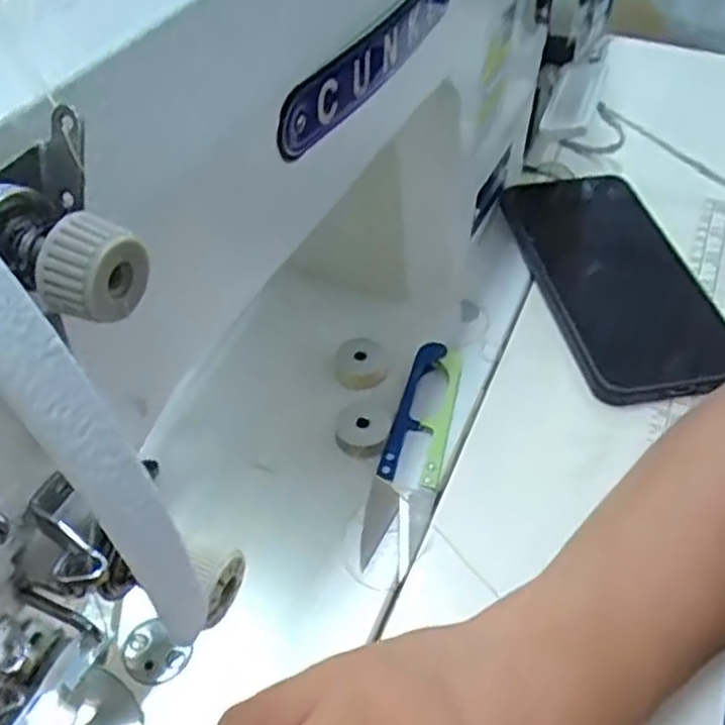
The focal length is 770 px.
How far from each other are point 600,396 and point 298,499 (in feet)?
0.490

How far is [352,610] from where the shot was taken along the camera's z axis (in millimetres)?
299

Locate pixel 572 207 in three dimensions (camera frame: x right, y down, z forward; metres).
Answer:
(0.124, -0.092, 0.457)

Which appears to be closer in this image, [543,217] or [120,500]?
[120,500]

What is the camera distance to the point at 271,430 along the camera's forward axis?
0.350 m

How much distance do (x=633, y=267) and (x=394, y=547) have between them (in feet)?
0.675

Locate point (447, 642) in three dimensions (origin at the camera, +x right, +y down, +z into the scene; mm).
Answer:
(26, 86, 235)

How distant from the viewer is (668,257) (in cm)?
41.6

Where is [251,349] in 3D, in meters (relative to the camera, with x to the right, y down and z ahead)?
(-0.053, -0.006, 0.372)

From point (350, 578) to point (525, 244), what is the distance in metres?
0.218

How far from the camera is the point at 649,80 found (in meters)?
0.656

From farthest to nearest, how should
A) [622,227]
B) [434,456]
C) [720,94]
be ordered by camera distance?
[720,94] > [622,227] > [434,456]

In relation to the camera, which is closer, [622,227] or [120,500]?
[120,500]

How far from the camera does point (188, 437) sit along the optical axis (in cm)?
34.5

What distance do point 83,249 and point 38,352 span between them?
0.020 metres

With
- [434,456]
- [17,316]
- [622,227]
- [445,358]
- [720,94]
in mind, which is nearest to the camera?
[17,316]

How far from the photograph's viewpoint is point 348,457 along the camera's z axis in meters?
0.340

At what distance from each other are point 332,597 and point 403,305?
159mm

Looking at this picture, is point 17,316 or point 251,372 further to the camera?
point 251,372

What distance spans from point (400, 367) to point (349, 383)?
0.085ft

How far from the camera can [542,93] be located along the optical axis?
0.455 metres

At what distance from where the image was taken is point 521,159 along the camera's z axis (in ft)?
1.596

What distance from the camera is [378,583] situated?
0.994 feet
